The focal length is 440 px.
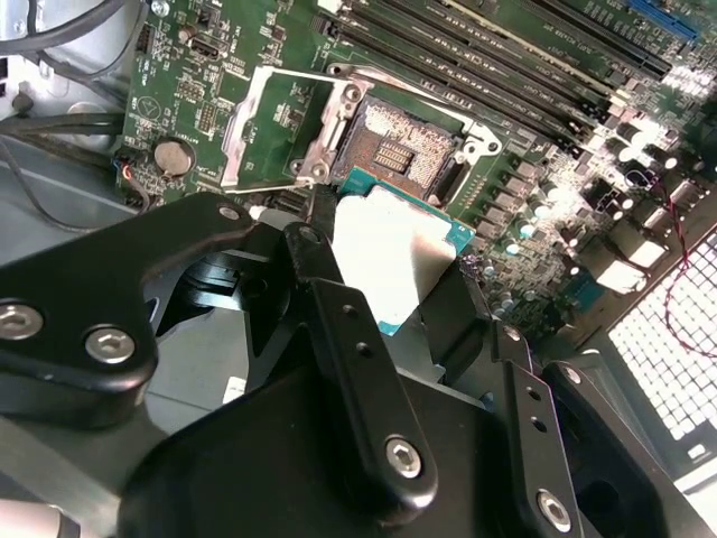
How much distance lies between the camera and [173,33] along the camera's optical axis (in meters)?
0.22

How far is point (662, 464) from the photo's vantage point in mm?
213

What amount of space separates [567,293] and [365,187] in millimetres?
219

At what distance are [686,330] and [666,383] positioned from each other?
3.0 cm

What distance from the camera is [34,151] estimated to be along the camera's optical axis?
0.856 feet

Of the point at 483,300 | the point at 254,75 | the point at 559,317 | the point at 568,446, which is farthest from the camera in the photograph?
the point at 559,317

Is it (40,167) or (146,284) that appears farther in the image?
(40,167)

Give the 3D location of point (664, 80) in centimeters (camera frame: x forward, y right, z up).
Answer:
(22.3, 15.7, 9.5)

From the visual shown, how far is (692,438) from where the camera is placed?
20.4 centimetres

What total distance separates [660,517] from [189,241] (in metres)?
0.10

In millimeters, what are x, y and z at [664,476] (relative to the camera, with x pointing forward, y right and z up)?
(88, 62, -42)

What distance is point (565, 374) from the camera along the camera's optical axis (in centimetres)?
11.0

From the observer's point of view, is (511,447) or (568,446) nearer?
(511,447)

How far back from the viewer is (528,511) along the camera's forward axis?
6.6 cm

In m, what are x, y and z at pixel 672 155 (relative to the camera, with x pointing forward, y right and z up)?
(0.241, 0.174, 0.061)

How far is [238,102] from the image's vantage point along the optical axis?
0.23 meters

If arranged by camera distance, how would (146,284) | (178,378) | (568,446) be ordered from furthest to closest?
(178,378)
(568,446)
(146,284)

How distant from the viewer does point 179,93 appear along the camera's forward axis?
232 mm

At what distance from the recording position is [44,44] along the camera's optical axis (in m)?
0.16

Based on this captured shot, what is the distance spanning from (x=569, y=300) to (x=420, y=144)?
6.08 inches

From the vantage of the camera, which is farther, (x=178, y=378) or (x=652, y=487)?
(x=178, y=378)

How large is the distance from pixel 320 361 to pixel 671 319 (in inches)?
9.35

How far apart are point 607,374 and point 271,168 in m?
0.23
